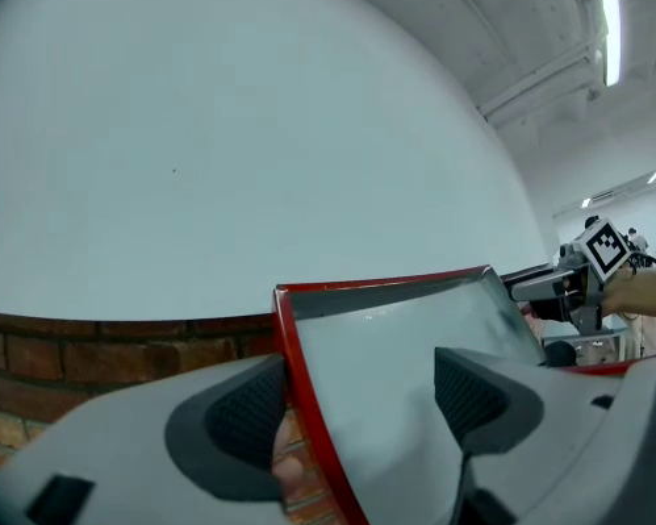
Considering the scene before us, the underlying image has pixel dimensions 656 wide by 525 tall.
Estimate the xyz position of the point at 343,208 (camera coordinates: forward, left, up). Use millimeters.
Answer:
(202, -16, 56)

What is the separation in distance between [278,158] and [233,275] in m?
0.117

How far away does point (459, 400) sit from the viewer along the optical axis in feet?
0.193

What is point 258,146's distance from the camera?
0.561ft

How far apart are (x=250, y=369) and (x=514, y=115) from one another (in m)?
2.995

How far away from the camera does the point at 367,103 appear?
28.0cm

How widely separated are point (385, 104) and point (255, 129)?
0.944 ft

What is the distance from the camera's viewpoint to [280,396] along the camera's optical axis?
83 mm

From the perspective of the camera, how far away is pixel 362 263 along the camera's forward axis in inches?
7.72

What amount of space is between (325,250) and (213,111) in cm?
17.7

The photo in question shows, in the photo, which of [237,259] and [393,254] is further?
[393,254]

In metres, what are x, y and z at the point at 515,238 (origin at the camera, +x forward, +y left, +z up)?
(0.605, -0.781, 0.095)

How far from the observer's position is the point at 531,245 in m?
0.857

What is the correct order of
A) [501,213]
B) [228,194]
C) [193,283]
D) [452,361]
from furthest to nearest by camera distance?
[501,213] > [228,194] > [193,283] > [452,361]

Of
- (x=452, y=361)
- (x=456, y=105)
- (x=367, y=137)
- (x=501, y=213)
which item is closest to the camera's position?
(x=452, y=361)

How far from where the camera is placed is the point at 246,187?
15.9 centimetres

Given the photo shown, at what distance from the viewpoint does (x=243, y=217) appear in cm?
15.3

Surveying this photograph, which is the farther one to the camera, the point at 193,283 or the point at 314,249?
the point at 314,249

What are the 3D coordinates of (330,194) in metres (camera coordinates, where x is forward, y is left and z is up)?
(0.198, -0.002, 0.070)

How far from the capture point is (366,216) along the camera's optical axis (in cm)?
21.4

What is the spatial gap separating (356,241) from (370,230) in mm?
24

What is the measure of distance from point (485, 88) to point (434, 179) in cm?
195.8
